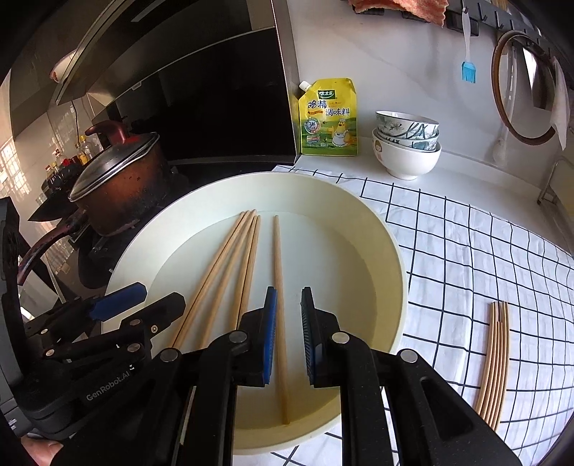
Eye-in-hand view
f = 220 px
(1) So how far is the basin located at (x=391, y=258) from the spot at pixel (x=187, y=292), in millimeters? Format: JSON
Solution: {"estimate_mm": 213}
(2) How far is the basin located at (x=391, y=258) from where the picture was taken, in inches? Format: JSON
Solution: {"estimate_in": 6.7}
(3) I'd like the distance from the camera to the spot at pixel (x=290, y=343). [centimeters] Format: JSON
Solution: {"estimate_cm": 18.0}
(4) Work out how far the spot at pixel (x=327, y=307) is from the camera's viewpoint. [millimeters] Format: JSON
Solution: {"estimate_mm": 200}
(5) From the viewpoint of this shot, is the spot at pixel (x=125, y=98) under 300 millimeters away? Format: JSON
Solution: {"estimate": false}
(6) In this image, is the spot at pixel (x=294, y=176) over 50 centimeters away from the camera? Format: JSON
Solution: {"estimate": false}
